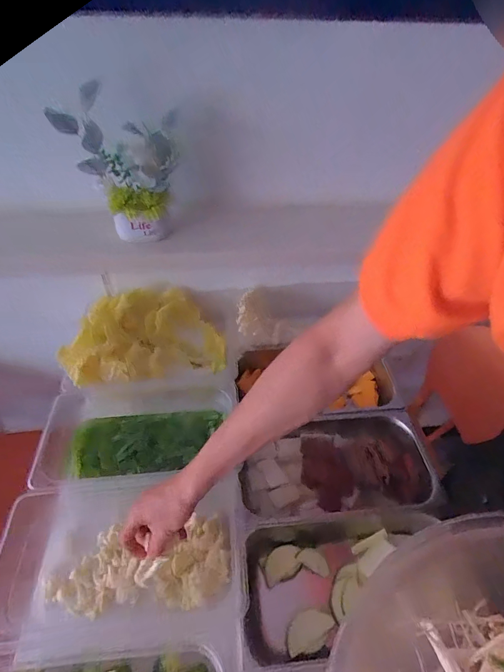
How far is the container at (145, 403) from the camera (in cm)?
63.6
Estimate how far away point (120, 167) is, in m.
0.641
